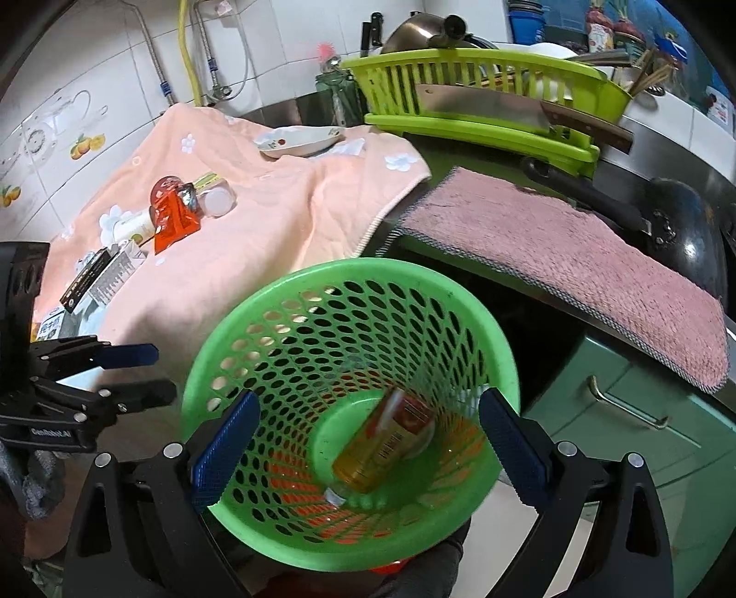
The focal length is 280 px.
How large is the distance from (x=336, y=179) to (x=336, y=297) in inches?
6.11

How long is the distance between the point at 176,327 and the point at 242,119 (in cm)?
62.6

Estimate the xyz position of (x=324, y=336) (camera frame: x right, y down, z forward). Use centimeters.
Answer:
(-5.2, 2.9, 33.8)

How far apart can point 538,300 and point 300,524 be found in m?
0.278

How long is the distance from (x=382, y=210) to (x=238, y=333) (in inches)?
7.55

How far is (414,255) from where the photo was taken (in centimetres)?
27.1

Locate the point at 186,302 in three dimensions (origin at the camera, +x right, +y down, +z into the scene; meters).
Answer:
(-0.180, -0.010, 0.240)

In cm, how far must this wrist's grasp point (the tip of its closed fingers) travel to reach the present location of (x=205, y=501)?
8.8

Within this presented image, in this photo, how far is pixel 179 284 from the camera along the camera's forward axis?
0.258 meters

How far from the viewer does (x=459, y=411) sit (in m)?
0.269

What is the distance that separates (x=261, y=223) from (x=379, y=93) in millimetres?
307

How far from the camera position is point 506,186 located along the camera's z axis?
278 mm

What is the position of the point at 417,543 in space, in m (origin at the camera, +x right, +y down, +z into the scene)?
(0.028, 0.129, 0.117)

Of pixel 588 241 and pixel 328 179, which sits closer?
pixel 588 241

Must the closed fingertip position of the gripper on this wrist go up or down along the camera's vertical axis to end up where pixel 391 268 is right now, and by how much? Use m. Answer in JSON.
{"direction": "up", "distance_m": 0.079}

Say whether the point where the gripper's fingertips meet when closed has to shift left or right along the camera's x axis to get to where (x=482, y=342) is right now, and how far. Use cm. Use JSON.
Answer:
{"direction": "right", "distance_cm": 9.0}

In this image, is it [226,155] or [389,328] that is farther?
[226,155]

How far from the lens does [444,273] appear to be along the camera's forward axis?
0.260m

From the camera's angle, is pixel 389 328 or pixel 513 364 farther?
pixel 389 328

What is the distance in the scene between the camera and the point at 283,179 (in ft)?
1.229

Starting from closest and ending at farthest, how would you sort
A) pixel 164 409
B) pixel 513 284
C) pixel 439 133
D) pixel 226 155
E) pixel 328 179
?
1. pixel 513 284
2. pixel 164 409
3. pixel 328 179
4. pixel 439 133
5. pixel 226 155

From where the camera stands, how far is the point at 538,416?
31.1 centimetres

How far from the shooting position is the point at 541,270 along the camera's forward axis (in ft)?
0.635

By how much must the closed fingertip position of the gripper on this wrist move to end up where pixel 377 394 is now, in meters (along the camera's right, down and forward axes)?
(0.015, 0.092, 0.303)

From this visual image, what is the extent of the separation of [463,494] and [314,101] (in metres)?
0.807

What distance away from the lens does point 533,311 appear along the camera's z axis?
0.235 meters

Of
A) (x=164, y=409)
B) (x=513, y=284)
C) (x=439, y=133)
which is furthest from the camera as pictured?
(x=439, y=133)
